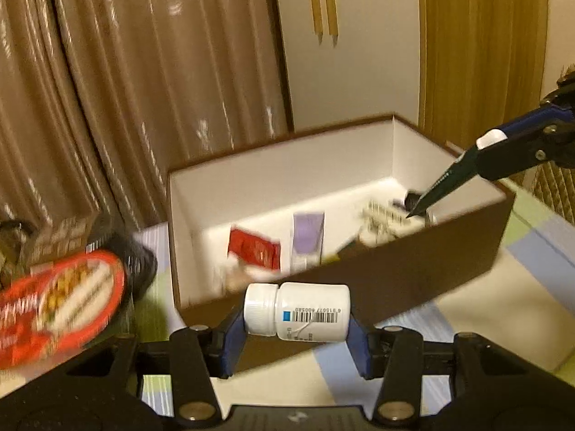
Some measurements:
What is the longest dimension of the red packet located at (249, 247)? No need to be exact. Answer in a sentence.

It measures roughly 67 millimetres.

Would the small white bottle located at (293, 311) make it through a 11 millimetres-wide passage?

no

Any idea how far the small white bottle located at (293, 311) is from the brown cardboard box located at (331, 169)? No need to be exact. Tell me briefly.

382 millimetres or so.

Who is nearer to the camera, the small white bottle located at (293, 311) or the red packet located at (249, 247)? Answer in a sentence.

The small white bottle is closer.

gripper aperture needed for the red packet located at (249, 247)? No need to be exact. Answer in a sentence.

It's about 36 millimetres across.

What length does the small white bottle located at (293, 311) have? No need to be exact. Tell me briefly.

45 millimetres.

